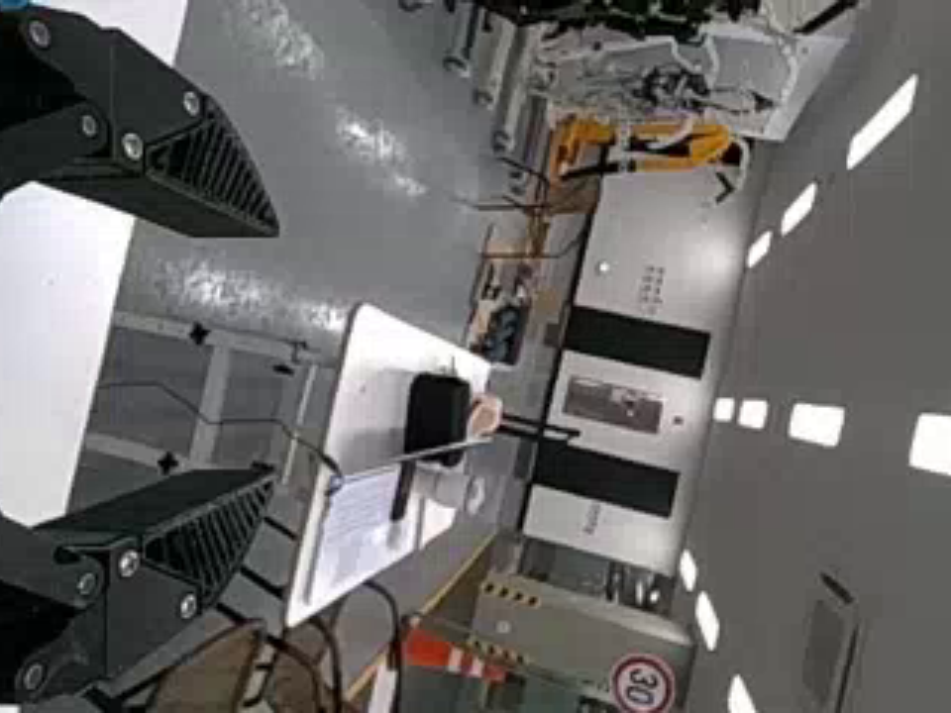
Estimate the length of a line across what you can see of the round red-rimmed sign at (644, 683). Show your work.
Physical size ≈ 41.3 cm
Endpoints: (613, 683), (673, 683)
Size in pixels = 673 - 613 = 60 px
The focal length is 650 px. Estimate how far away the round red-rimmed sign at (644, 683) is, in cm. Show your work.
Distance from the camera = focal length × physical size / size in pixels = 650 × 41.3 / 60 = 447.4 cm
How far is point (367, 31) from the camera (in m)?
2.40
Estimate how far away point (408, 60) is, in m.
2.80
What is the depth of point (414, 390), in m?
1.53
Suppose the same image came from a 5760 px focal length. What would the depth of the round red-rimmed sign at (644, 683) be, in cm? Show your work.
Distance from the camera = focal length × physical size / size in pixels = 5760 × 41.3 / 60 = 3964.8 cm
